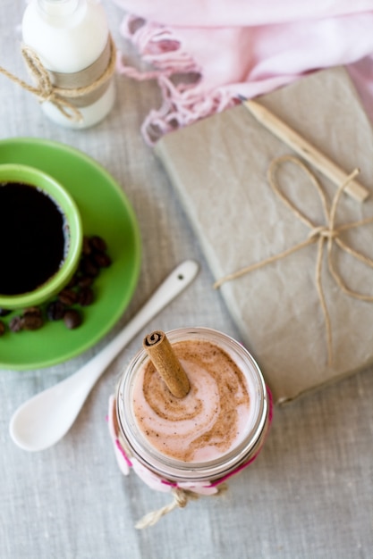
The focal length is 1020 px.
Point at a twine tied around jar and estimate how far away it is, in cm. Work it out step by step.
Location: (173, 505)
Endpoints: (135, 525), (224, 483)
Size in the image = sqrt((224 - 135)**2 + (525 - 483)**2) = 98 px
Real size ~ 4.8 cm
Depth = focal length * real size / size in the image = 1020 * 4.8 / 98 = 50.0 cm
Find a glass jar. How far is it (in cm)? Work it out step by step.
Location: (182, 469)
Endpoints: (124, 472), (260, 372)
Size in the image = sqrt((260 - 124)**2 + (472 - 372)**2) = 169 px
Real size ~ 7.6 cm
Depth = focal length * real size / size in the image = 1020 * 7.6 / 169 = 45.9 cm
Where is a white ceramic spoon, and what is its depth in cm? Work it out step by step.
Location: (78, 387)
Endpoints: (19, 446), (196, 263)
Size in the image = sqrt((196 - 19)**2 + (446 - 263)**2) = 255 px
Real size ~ 13.4 cm
Depth = focal length * real size / size in the image = 1020 * 13.4 / 255 = 53.6 cm
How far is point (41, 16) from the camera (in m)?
0.48
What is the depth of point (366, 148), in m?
0.54
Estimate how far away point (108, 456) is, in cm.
53.9
